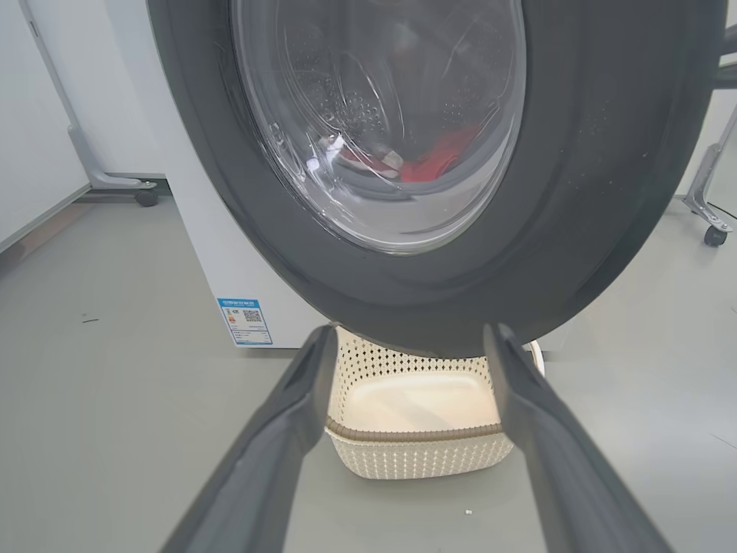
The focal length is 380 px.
Query: How much distance separates the camera from pixel (136, 513)?
Result: Pixel (136, 513) sits 440 mm from the camera.
Query: Report the depth value at pixel (171, 271).
Result: Seen from the camera, pixel (171, 271) lies at a depth of 833 mm.
Query: Which sits in front relative to the camera, the basket seen at (411, 454) or the wheeled stand leg seen at (717, 226)?
Result: Weighing the basket seen at (411, 454) against the wheeled stand leg seen at (717, 226) for camera distance, the nearer is the basket.
Query: Any idea how far the wheeled stand leg seen at (717, 226) is from the basket seen at (411, 454)?
Result: The wheeled stand leg seen at (717, 226) and the basket seen at (411, 454) sit about 1005 mm from each other.
Query: Tell me how far into the scene pixel (268, 356) sits, measured from the camera.
Result: In this image, the depth of pixel (268, 356) is roughly 639 mm.
